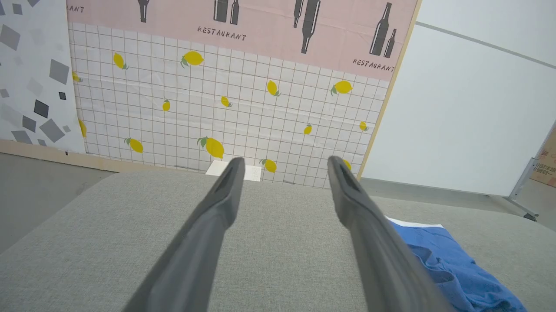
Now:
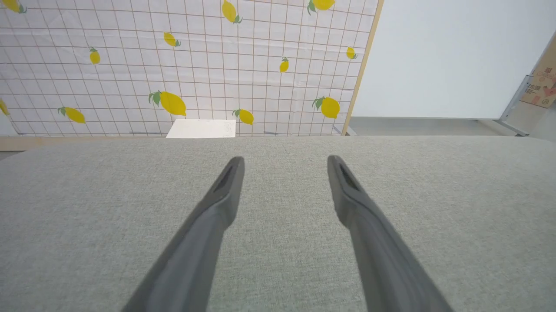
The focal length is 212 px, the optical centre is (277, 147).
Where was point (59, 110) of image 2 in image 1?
[125, 140]
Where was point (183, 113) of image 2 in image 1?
[220, 156]
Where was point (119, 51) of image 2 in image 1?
[185, 105]
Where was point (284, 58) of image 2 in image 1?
[308, 124]
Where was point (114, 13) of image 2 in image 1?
[189, 79]
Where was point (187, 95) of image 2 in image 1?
[227, 143]
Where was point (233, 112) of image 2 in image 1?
[261, 160]
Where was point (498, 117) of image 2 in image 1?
[508, 195]
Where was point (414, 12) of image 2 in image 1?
[420, 98]
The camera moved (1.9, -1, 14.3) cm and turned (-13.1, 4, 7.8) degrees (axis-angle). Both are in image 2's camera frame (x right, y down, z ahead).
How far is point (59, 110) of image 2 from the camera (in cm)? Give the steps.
Match in image 1: (125, 140)
Lens distortion: too large to triangulate
Depth ≈ 69.7 cm
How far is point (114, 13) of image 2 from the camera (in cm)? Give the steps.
Match in image 1: (189, 79)
Lens distortion: too large to triangulate
Depth ≈ 57.0 cm
